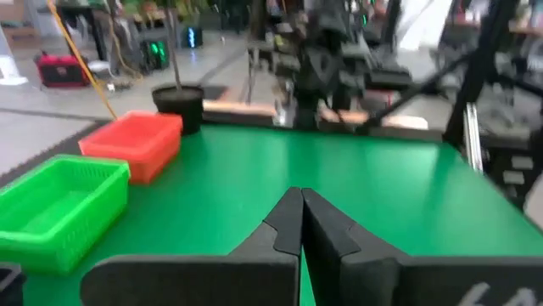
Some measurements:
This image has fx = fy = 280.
(1) What direction, left or right, puts the gripper in line with the green basket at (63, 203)? Reply in plain English.
Solution: Left, that's it.
(2) Is moving up or moving down in the wrist cam view what aims the gripper at the green basket? Reply in plain English.
Solution: Move the hand down.
(3) What is the forward (approach-axis) distance from the jaw tips to the green basket? Reply in plain English.
Solution: 26.1 cm along the approach axis.
